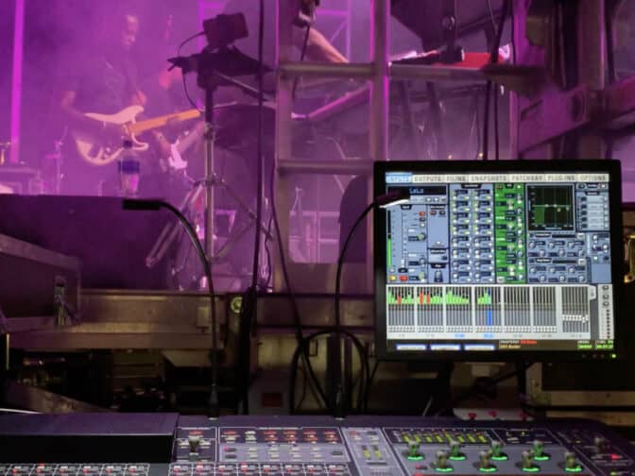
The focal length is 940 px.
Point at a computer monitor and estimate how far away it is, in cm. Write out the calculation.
Pixel: (499, 260)
Endpoints: (375, 265), (621, 255)
Size in the image = sqrt((621 - 375)^2 + (265 - 255)^2) = 246 px
Real size: about 42.2 cm
Depth = focal length * real size / size in the image = 940 * 42.2 / 246 = 161.3 cm
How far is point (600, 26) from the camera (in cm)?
200.6
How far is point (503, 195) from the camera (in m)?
1.624
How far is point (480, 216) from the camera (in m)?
1.625
